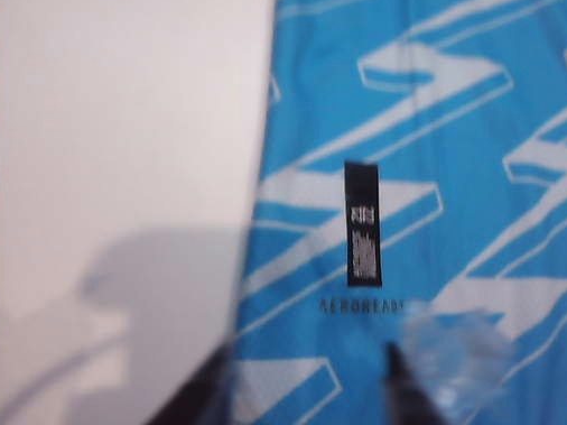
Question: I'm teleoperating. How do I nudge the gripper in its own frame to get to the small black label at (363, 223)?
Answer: right by 10 mm; down by 50 mm; forward by 110 mm

